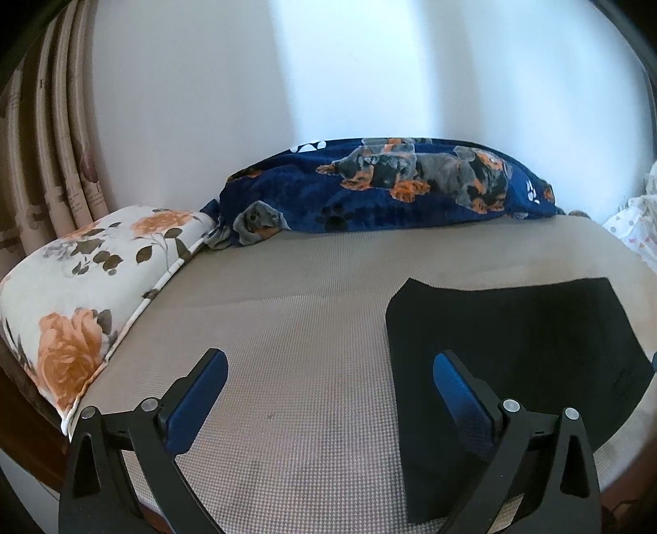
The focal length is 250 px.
Operator: Who's closer to the camera, pixel (377, 452) or pixel (156, 412)?
Robot: Should be pixel (156, 412).
Operator: Find a blue dog-print blanket. Give the pixel, then the depth in inches. Write 'skip' for anything that's not in the picture.
Robot: (390, 184), 18.3 inches
Operator: Give a pixel on the mattress, and its distance along the optical axis in inches. Write 'skip' for anything that's not in the picture.
Robot: (287, 328), 12.2 inches
Operator: Distance from camera: which is greater, pixel (228, 429) or pixel (256, 370)?
Robot: pixel (256, 370)
